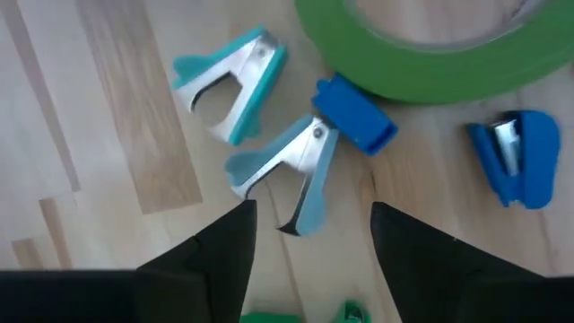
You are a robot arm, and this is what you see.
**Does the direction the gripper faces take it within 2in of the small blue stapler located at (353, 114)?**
Yep

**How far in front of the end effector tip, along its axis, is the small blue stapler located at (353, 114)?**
2.3cm

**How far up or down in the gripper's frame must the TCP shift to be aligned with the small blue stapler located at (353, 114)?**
3.2cm up

